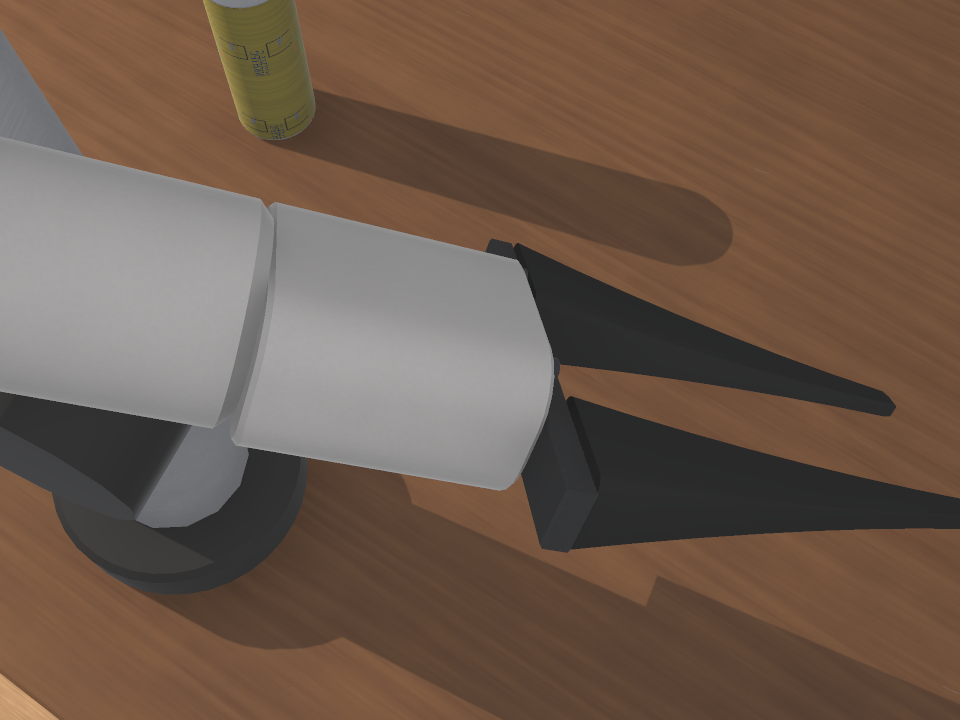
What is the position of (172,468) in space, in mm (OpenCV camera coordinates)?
(-148, 52, 525)

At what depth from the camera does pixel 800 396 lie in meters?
0.264

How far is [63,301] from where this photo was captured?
0.588 ft

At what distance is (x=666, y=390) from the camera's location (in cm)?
66.8

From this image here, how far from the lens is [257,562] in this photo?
0.613 metres

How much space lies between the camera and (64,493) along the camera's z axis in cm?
49.2

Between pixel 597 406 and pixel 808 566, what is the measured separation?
1.504 ft

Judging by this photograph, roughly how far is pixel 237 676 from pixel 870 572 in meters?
0.359

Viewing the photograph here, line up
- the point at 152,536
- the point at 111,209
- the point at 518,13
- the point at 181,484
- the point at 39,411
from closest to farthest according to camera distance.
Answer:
the point at 111,209 → the point at 39,411 → the point at 181,484 → the point at 152,536 → the point at 518,13

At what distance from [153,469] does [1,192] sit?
29.3 centimetres

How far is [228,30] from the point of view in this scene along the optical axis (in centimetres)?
64.5

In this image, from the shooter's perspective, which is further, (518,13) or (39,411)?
(518,13)

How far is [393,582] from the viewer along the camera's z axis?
2.023 feet

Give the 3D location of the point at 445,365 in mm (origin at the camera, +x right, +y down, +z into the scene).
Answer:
(-6, 1, 194)

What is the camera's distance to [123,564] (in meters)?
0.584

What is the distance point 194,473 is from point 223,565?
0.070 m

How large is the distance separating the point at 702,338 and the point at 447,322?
8.4cm

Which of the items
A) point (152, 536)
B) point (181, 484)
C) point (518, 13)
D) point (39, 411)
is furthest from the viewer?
point (518, 13)

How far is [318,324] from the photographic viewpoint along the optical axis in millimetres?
188

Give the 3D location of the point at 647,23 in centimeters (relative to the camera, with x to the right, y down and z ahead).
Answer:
(12.1, -24.3, 79.0)

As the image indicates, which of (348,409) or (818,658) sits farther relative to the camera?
(818,658)

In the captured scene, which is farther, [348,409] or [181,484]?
[181,484]

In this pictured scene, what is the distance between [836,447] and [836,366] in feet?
0.177
